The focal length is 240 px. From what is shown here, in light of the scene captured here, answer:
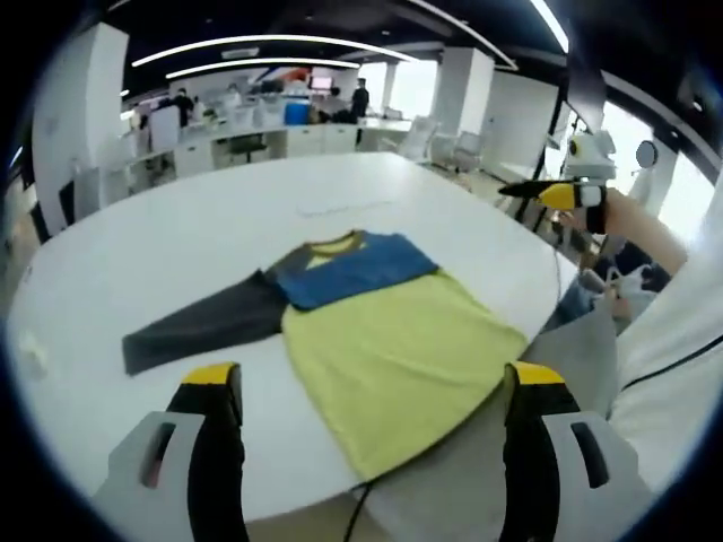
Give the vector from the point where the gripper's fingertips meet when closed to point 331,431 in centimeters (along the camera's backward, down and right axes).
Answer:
(-11.0, 15.0, -4.5)

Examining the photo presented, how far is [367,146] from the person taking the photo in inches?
140.77

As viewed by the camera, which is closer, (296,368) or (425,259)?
(296,368)

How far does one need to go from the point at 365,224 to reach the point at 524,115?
5.176 meters

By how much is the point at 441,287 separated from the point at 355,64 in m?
9.461

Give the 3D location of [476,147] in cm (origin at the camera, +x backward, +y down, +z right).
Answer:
(-330.1, -191.5, 171.0)

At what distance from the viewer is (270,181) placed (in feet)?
2.604

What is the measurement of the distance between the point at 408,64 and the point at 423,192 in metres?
7.180

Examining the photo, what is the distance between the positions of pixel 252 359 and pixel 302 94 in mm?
9816

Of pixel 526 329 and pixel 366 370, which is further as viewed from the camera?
pixel 526 329

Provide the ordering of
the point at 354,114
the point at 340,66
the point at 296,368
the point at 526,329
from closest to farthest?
the point at 296,368 < the point at 526,329 < the point at 354,114 < the point at 340,66

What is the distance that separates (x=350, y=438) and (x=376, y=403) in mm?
59

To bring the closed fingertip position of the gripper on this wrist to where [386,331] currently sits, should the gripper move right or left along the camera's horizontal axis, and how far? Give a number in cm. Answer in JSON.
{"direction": "right", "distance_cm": 2.7}

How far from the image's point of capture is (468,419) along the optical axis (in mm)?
268

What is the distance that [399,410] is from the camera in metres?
0.266

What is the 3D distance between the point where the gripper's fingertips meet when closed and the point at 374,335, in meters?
0.238

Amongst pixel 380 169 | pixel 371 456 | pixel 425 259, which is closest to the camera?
pixel 371 456

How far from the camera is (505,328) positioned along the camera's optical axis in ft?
1.278

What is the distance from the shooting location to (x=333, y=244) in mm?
525

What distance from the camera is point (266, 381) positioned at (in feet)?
0.890

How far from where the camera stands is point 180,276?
38.0cm

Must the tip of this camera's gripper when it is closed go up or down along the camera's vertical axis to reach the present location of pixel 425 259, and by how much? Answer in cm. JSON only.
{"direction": "up", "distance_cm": 6.3}

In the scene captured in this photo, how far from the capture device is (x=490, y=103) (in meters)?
3.917

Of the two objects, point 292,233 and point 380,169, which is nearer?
point 292,233

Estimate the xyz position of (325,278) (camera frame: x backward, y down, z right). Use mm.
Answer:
(-435, 25, -83)

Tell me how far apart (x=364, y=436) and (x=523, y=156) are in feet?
17.663

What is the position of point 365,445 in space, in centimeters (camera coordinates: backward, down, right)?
(-22.4, 21.3, -0.7)
